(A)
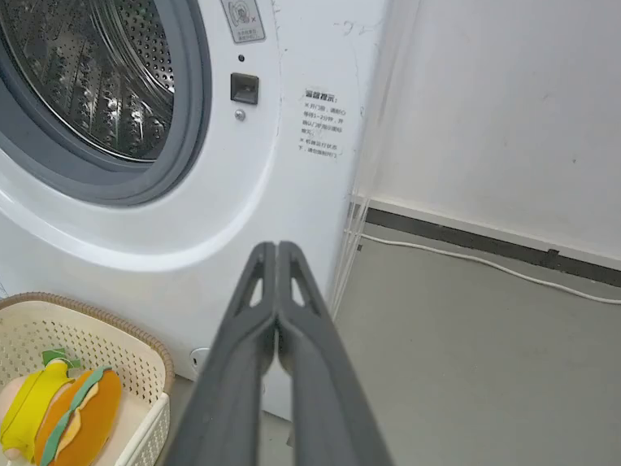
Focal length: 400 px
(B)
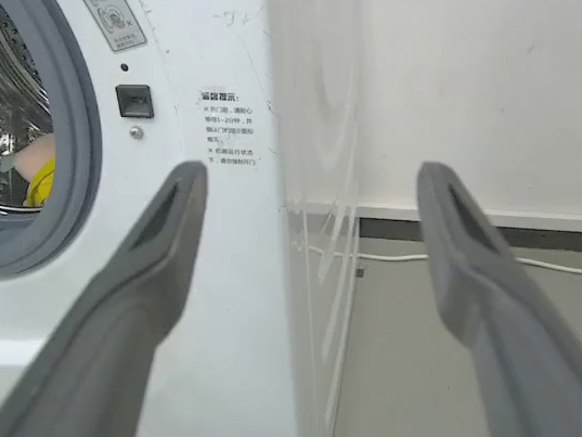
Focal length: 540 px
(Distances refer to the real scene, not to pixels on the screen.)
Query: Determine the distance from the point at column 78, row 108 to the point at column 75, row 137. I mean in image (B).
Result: It comes to 0.9 inches.
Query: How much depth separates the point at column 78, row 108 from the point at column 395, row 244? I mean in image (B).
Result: My estimate is 25.0 inches.
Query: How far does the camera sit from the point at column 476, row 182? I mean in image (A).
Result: 33.1 inches, roughly.
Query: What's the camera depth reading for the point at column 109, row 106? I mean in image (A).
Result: Roughly 22.5 inches from the viewpoint.
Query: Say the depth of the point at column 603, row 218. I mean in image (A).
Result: Depth: 31.8 inches.
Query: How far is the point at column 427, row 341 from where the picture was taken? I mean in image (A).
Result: 29.1 inches.
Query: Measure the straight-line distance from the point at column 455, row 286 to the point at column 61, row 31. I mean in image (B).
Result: Somewhere around 12.3 inches.
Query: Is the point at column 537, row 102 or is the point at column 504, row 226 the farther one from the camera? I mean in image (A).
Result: The more distant is the point at column 504, row 226.
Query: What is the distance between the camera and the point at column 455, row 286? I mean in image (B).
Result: I'd say 3.5 inches.
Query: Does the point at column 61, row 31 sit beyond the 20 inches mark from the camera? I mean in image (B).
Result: no
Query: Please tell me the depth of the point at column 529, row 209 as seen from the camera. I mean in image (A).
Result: Somewhere near 33.1 inches.
